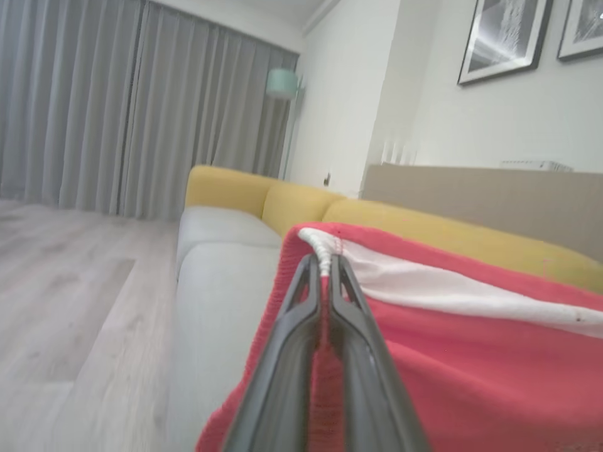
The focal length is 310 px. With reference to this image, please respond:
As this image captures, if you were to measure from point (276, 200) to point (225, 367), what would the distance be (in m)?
1.873

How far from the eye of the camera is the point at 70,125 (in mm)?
2933

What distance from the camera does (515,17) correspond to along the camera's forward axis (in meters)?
1.319

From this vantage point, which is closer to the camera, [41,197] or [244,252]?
[244,252]

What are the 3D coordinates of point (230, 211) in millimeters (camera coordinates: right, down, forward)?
(-533, -105, 2376)

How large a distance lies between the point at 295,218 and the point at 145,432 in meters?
1.275

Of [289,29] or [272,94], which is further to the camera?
[289,29]

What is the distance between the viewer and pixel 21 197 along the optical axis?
115.65 inches

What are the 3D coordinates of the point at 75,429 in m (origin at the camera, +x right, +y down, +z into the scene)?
(-0.562, 0.507, 0.748)

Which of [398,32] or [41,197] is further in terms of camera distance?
[41,197]

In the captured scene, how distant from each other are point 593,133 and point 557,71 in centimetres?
32.2

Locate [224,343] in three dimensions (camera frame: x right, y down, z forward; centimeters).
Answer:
(-15.7, 24.1, 63.0)

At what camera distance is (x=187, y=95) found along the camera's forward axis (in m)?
3.237

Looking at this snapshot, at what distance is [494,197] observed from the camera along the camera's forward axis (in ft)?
3.385

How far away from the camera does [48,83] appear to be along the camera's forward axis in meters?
2.846

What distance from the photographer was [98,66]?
2.932 meters

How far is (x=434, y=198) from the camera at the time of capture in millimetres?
1305

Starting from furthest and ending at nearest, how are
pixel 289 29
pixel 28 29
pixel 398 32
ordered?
pixel 289 29
pixel 28 29
pixel 398 32

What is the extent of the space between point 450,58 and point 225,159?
8.056ft

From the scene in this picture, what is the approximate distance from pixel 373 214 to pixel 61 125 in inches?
125.20

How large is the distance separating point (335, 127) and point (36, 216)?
8.204ft

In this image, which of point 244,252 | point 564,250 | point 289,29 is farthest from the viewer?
point 289,29

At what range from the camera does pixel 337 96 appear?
237.3 centimetres
